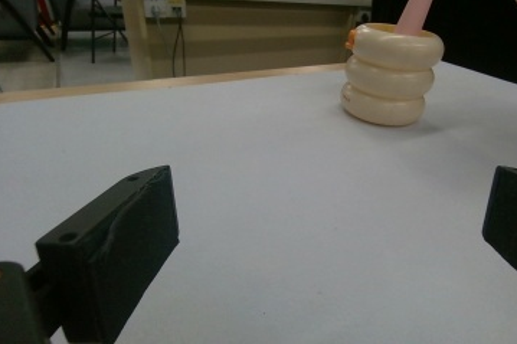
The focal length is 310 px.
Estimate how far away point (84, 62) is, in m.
2.598
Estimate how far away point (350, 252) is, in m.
0.199
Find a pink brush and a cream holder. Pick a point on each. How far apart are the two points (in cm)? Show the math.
Pink brush: at (412, 19), depth: about 32.5 cm
Cream holder: at (392, 59), depth: about 32.3 cm
Gap across the image: about 4.8 cm
Depth gap = 32.5 - 32.3 = 0.2 cm
Total distance = sqrt(gap across the image^2 + depth gap^2) = sqrt(4.8^2 + 0.2^2) = 4.8 cm
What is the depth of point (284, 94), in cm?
43.0
